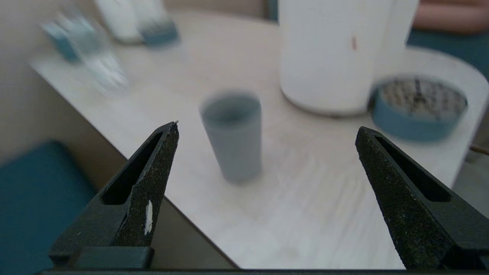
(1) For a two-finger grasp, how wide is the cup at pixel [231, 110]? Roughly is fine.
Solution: 7 centimeters
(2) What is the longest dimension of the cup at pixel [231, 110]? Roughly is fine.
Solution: 13 centimeters
